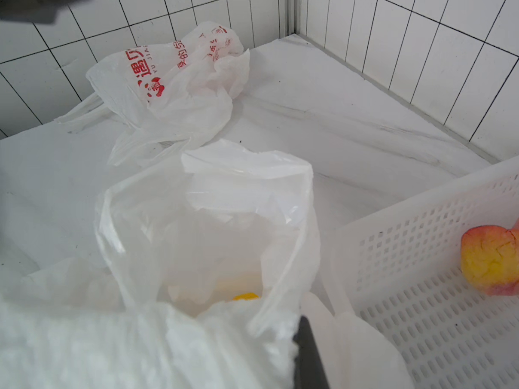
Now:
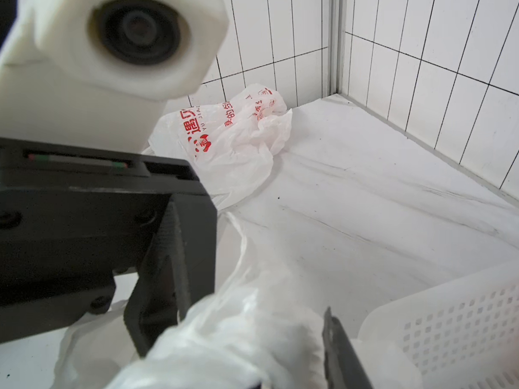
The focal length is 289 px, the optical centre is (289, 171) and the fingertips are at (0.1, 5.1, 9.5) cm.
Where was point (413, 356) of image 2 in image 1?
[367, 268]
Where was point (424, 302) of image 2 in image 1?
[375, 221]
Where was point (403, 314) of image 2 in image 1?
[356, 233]
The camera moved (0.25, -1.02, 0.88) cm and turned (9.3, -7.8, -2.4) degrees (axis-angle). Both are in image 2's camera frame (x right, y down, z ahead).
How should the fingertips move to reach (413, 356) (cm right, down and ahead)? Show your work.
Same point in image 1: (367, 268)
Lens distortion: small, but non-square pixels can throw off triangulation
Depth by eye ≈ 24.6 cm
Right of the camera ≈ 10.6 cm
Down from the camera ≈ 14.7 cm
Offset = (right, down, depth) − fingertips = (10.6, 14.7, 24.6) − (0.1, 5.1, 9.5) = (10.5, 9.6, 15.1) cm
If I closed now, would that point be between the fingertips? no
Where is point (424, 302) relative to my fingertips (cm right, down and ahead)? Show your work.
Same point in image 1: (375, 221)
Lens distortion: small, but non-square pixels can throw off triangulation
Depth by eye ≈ 23.6 cm
Right of the camera ≈ 11.1 cm
Down from the camera ≈ 10.0 cm
Offset = (right, down, depth) − fingertips = (11.1, 10.0, 23.6) − (0.1, 5.1, 9.5) = (11.0, 4.9, 14.1) cm
If I closed now, would that point be between the fingertips? no
